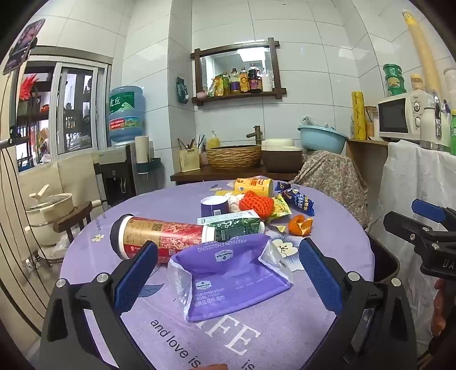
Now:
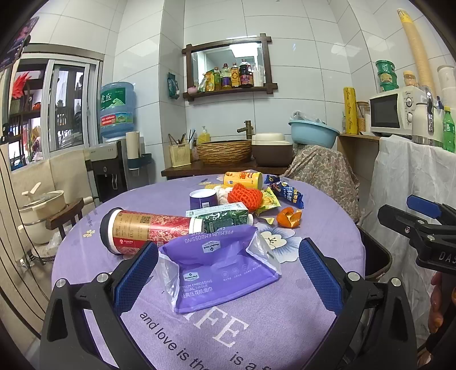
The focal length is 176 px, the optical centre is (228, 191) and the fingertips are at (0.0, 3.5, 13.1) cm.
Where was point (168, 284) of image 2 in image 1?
[181, 292]
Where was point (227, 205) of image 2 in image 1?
[239, 213]
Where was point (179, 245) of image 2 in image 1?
[192, 253]
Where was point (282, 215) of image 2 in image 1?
[293, 223]
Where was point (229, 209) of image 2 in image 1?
[241, 217]
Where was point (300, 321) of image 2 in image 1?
[312, 329]
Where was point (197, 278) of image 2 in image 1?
[209, 286]
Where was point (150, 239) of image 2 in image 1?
[161, 246]
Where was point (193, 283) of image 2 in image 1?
[205, 291]
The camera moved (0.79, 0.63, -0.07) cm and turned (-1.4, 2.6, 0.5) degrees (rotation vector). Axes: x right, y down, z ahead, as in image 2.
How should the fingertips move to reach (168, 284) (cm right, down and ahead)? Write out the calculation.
Match in image 1: (181, 292)
Lens distortion: too large to triangulate
Depth by eye ≈ 18.2 cm
Right of the camera ≈ -7.3 cm
Down from the camera ≈ 11.3 cm
From the fingertips = (right, down, depth) − fingertips = (-7.3, 11.3, 18.2) − (0.0, 3.5, 13.1) = (-7.3, 7.8, 5.1) cm
Would the fingertips close on that exact spot? no
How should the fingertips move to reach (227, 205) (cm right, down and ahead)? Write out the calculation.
Match in image 1: (239, 213)
Lens distortion: small
Without the rotation = (239, 213) rotated by (1.4, -2.6, -0.5) degrees = (231, 209)
Disparity in x = 231 − 227 = 4 px, too small to triangulate
Depth by eye ≈ 35.1 cm
Right of the camera = (x − centre x) × depth / focal length = (227 − 228) × 35.1 / 176 = -0.2 cm
Down from the camera = (y − centre y) × depth / focal length = (205 − 191) × 35.1 / 176 = 2.8 cm
From the fingertips = (right, down, depth) − fingertips = (-0.2, 2.8, 35.1) − (0.0, 3.5, 13.1) = (-0.2, -0.7, 22.0) cm
Would the fingertips close on that exact spot? no
